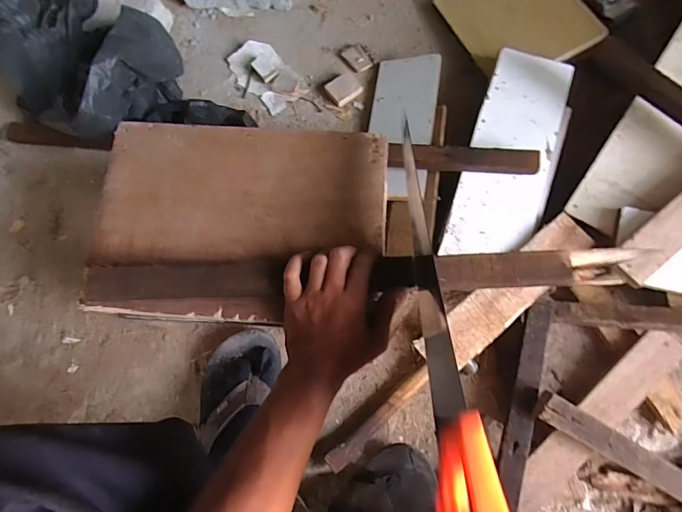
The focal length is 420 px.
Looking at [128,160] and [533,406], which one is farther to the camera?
[533,406]

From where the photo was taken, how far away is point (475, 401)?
617 mm

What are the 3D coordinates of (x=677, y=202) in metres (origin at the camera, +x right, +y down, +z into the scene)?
(0.453, -0.073, 0.594)

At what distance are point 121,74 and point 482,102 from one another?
55.0 centimetres

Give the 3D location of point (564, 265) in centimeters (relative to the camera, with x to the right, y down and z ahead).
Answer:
(21.4, 0.9, 41.9)

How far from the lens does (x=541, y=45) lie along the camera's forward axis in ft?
2.313

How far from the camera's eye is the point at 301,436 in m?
0.336

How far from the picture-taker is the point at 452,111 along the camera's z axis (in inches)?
27.22

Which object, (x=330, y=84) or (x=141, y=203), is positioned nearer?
(x=141, y=203)

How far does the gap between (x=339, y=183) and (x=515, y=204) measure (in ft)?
1.009

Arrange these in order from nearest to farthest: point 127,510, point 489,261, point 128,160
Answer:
point 127,510 < point 489,261 < point 128,160

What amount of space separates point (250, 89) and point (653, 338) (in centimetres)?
73.0

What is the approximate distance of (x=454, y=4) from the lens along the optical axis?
77.8 cm

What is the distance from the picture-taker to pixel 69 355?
621 mm

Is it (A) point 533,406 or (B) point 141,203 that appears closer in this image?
(B) point 141,203

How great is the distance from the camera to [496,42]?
732mm

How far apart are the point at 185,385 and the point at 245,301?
0.268 metres

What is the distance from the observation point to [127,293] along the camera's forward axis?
411 mm

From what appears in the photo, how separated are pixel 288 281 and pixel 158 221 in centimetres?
17.1

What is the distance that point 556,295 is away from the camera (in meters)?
0.652

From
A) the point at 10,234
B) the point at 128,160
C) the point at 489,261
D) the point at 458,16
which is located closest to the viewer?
the point at 489,261

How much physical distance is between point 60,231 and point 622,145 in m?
0.890

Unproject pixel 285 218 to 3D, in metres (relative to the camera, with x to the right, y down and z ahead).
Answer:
(-0.062, -0.041, 0.462)
